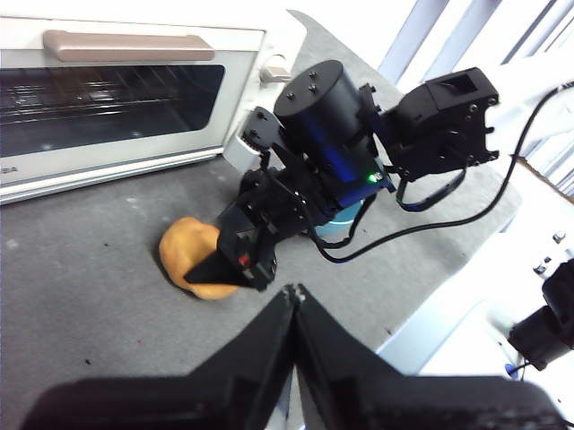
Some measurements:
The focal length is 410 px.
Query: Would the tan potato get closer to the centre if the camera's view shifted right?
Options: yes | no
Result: no
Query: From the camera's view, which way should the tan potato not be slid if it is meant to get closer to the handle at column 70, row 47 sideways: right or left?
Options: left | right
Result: right
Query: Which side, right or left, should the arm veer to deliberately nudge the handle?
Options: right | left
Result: left
